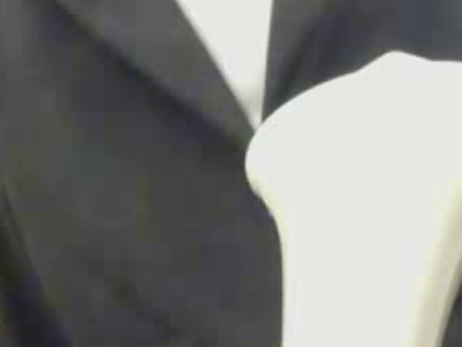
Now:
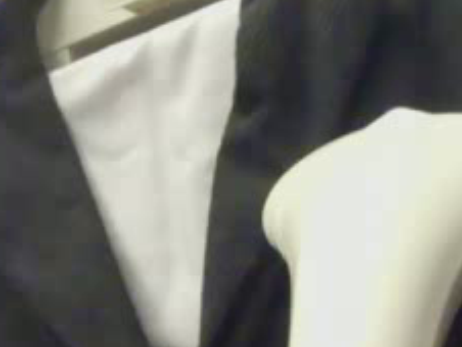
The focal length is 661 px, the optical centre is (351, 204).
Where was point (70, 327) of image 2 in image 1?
[150, 65]
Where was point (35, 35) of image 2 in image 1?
out of view
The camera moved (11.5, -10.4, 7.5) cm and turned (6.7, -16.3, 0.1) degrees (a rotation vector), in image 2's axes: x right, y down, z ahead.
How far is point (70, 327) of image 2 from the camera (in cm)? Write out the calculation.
In image 1: (150, 65)
Lens distortion: too large to triangulate
Estimated depth ≈ 26.6 cm
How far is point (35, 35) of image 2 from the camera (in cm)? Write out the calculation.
In image 1: out of view, so can't triangulate
Estimated depth ≈ 31.7 cm
